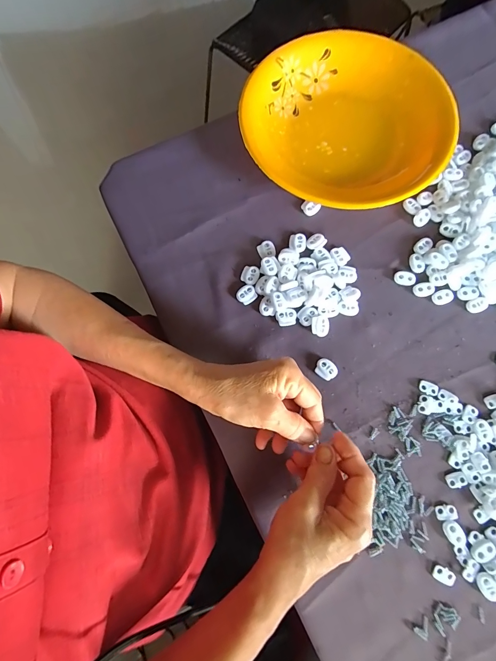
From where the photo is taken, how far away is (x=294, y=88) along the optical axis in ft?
1.38

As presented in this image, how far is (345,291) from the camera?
35.4cm

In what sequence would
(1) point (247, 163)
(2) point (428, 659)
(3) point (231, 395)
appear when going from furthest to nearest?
(1) point (247, 163) > (2) point (428, 659) > (3) point (231, 395)

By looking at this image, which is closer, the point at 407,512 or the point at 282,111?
the point at 407,512

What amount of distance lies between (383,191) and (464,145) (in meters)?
0.14

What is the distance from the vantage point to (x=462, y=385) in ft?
1.10

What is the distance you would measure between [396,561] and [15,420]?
1.099 ft

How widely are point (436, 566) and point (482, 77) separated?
23.18 inches

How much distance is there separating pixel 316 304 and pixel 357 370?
8.2 centimetres

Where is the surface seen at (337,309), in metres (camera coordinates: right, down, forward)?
(0.097, -0.022, 0.350)

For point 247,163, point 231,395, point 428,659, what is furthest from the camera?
point 247,163

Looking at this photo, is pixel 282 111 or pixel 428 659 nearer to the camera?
pixel 428 659

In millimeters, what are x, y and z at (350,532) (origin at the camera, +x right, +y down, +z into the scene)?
(72, 143, 229)

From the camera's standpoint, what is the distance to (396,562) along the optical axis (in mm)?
297

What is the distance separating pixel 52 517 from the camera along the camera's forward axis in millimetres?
226

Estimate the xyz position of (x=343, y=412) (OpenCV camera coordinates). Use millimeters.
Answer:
(97, 83, 329)

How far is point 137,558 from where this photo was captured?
261 mm

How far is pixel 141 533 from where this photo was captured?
0.27 m

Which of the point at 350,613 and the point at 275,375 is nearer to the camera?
the point at 275,375

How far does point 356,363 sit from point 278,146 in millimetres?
272

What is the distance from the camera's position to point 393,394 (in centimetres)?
33.3

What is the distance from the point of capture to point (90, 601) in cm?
23.2

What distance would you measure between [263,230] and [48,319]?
0.24 metres
